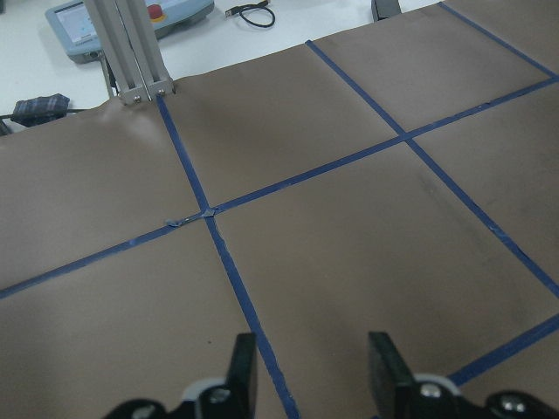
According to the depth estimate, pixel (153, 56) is 49.6 cm from the camera.
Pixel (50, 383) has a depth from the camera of 32.4 cm.
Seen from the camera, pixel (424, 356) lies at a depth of 31.9 cm.
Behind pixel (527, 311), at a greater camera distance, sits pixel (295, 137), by 14.7 cm.
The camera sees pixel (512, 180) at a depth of 42.4 cm.
